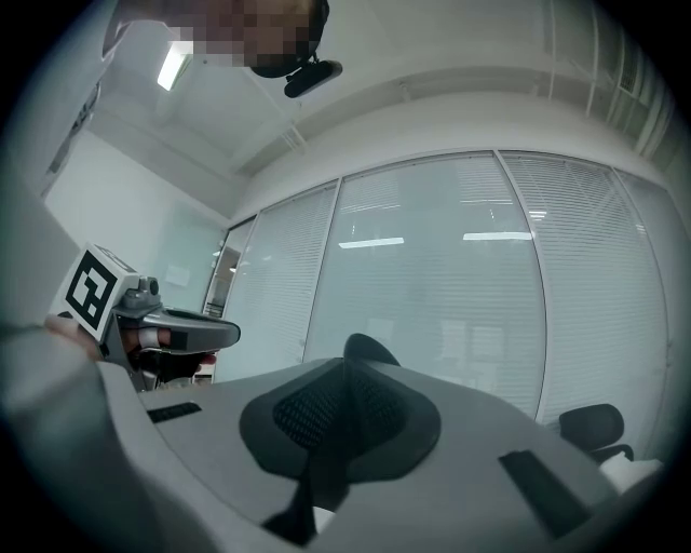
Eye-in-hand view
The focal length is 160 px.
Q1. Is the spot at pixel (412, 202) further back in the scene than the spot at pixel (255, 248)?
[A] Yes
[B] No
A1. [B] No

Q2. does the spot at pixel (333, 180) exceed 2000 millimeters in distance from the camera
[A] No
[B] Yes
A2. [A] No

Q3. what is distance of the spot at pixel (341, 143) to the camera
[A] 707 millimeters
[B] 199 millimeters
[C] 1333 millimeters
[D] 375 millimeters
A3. [C] 1333 millimeters

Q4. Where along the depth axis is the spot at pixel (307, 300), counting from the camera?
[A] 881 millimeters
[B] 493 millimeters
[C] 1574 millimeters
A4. [A] 881 millimeters

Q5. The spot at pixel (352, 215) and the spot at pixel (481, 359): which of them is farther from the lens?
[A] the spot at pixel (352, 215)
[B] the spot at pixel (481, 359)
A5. [A] the spot at pixel (352, 215)

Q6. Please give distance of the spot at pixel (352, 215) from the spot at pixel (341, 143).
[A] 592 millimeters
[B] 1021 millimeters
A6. [B] 1021 millimeters

